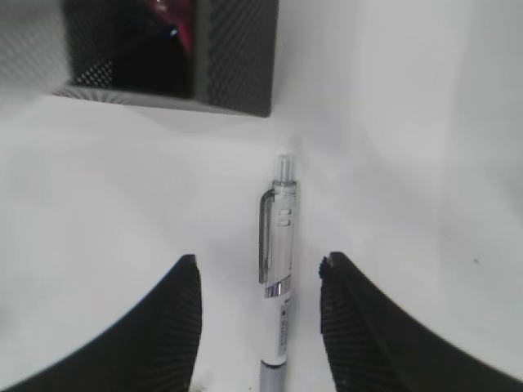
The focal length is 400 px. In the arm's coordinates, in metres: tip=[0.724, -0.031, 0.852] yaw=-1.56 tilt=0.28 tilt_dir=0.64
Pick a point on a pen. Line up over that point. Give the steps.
Pen: at (279, 208)
Spot straight below the gripper: (278, 212)
Offset right in the picture ≈ 0.000 m
Offset up in the picture ≈ 0.002 m
Picture right, in the arm's axes = (cos(yaw), sin(yaw)) = (cos(-1.56), sin(-1.56)) = (0.011, -1.000)
Picture up, in the arm's axes = (-sin(yaw), cos(yaw)) = (1.000, 0.011)
Move = offset right × picture right + offset up × picture up = 0.000 × (0.011, -1.000) + 0.002 × (1.000, 0.011) = (0.002, 0.000) m
Target = tip + move = (0.724, -0.031) + (0.002, 0.000) = (0.726, -0.031) m
Length of the move = √(0.002² + 0.000²) = 0.002 m
Lined up before the move (within 0.02 m)? 0.002 < 0.02, so yes
